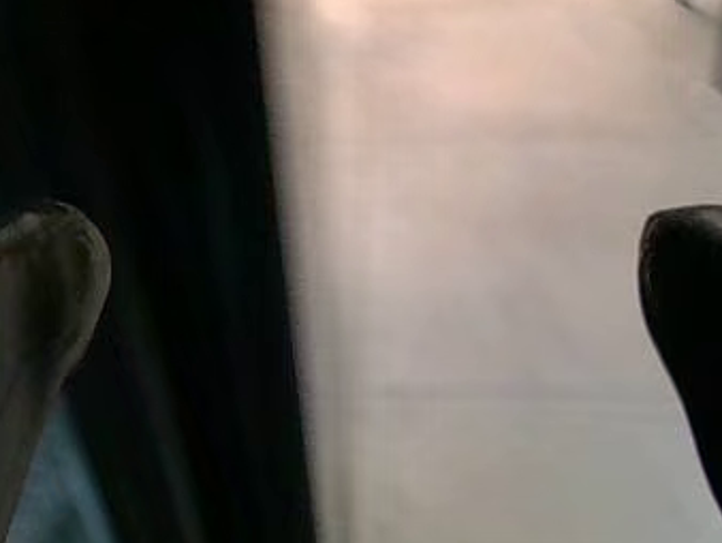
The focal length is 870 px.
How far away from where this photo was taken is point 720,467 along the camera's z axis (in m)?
0.088

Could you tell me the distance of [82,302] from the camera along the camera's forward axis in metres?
0.100

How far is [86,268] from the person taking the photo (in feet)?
0.331

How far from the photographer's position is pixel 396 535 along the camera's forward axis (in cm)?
89.6

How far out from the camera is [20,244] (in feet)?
0.274

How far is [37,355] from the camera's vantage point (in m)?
0.088
